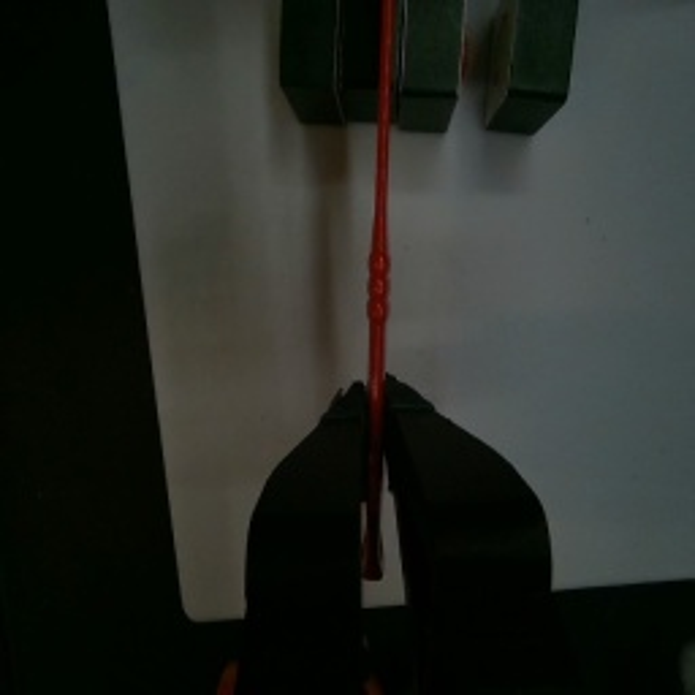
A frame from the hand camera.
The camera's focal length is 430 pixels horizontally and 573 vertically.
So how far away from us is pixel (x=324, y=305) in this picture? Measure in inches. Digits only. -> 6.6
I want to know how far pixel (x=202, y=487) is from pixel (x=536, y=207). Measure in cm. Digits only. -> 15.7
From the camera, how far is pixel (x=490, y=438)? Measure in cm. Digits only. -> 16.6
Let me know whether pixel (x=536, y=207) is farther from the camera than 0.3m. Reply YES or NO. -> NO
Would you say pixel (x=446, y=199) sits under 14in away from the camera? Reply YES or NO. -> YES
